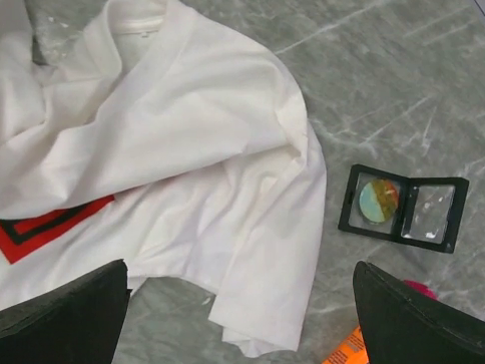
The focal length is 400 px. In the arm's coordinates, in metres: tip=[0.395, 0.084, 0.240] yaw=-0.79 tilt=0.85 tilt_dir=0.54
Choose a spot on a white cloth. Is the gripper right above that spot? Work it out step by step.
White cloth: at (169, 113)
Where the gripper would land: (189, 229)
Offset right in the picture ≈ -0.017 m
Offset up in the picture ≈ 0.100 m
Picture right, in the arm's axes = (cos(yaw), sin(yaw)) = (cos(-0.79), sin(-0.79)) = (0.704, -0.710)
Picture up, in the arm's axes = (-sin(yaw), cos(yaw)) = (0.710, 0.704)
Move = offset right × picture right + offset up × picture up = -0.017 × (0.704, -0.710) + 0.100 × (0.710, 0.704) = (0.059, 0.082) m
Target = tip + move = (0.395, 0.084) + (0.059, 0.082) = (0.454, 0.166) m
Length of the move = √(0.059² + 0.082²) = 0.101 m
Lined up (within 0.02 m)? 0.101 ≥ 0.02, so no
